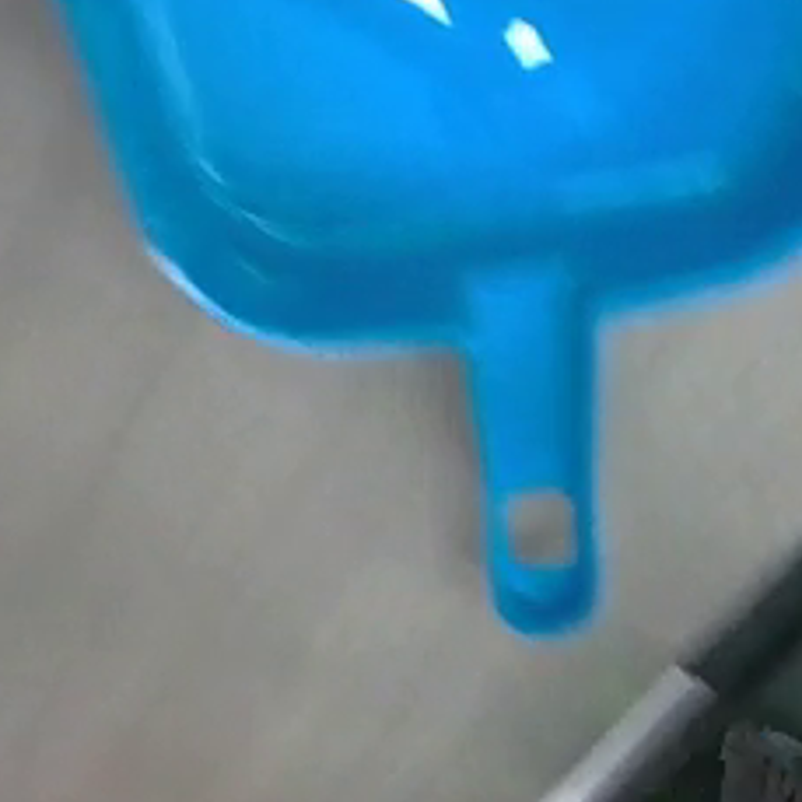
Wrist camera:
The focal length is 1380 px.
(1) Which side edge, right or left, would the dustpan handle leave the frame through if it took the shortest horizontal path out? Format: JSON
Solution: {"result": "right"}
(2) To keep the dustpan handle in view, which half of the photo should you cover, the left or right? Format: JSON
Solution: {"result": "left"}
